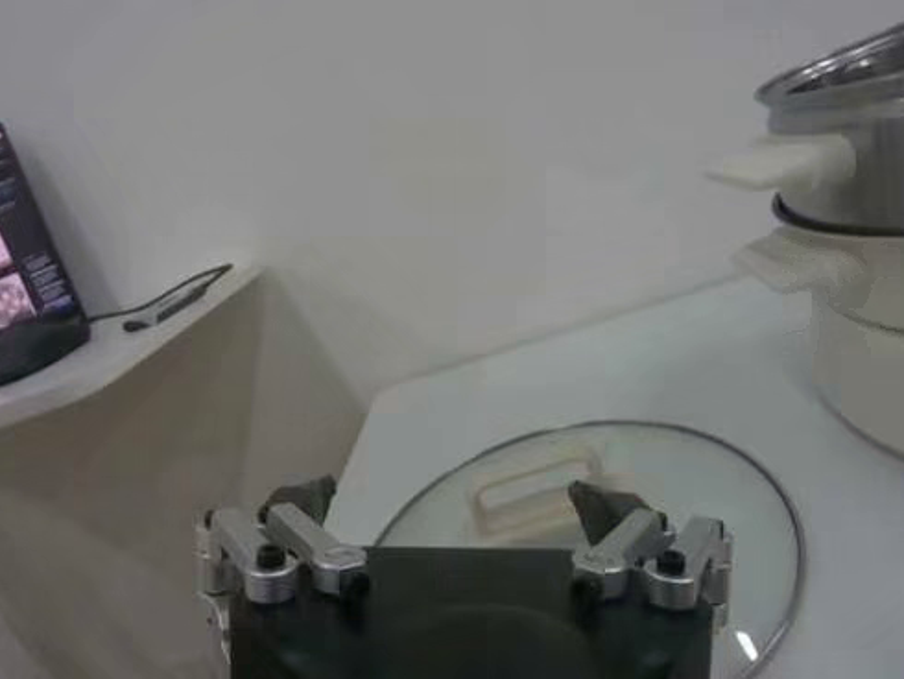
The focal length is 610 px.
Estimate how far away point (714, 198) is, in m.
0.659
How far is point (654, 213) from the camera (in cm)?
67.2
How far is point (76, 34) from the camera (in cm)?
68.5
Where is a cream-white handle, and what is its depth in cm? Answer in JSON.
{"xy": [807, 161], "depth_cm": 29.8}
